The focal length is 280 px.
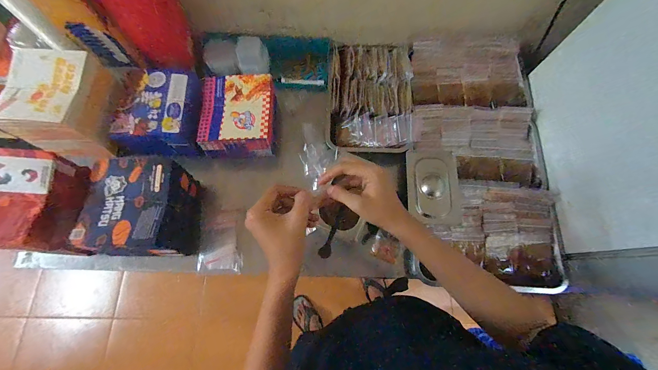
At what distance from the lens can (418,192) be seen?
0.635m

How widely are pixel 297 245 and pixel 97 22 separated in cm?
66.0

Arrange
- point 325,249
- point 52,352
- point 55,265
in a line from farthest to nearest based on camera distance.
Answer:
point 52,352 > point 55,265 > point 325,249

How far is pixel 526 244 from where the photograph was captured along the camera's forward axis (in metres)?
0.606

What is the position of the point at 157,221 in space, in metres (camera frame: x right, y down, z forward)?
(-0.337, 0.073, 0.552)

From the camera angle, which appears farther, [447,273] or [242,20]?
[242,20]

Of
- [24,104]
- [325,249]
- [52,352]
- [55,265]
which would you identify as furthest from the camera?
[52,352]

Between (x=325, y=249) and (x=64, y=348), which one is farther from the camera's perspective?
(x=64, y=348)

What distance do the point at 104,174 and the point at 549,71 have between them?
0.986 meters

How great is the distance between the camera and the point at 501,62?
2.405ft

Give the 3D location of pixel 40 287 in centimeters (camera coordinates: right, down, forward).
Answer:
(-142.3, 50.7, 138.2)

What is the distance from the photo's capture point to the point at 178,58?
27.89 inches

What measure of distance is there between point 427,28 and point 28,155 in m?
0.920

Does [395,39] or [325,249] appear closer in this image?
[325,249]

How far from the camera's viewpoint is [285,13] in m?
0.699

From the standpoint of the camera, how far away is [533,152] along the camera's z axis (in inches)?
26.45

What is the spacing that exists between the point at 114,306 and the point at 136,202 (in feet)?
3.847

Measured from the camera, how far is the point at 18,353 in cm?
121.3

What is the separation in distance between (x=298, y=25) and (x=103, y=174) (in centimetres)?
56.1

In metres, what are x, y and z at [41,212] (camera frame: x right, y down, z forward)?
(-0.528, 0.050, 0.515)

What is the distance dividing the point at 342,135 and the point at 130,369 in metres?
1.491

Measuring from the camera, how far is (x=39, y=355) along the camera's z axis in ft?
4.009

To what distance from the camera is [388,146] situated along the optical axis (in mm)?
672
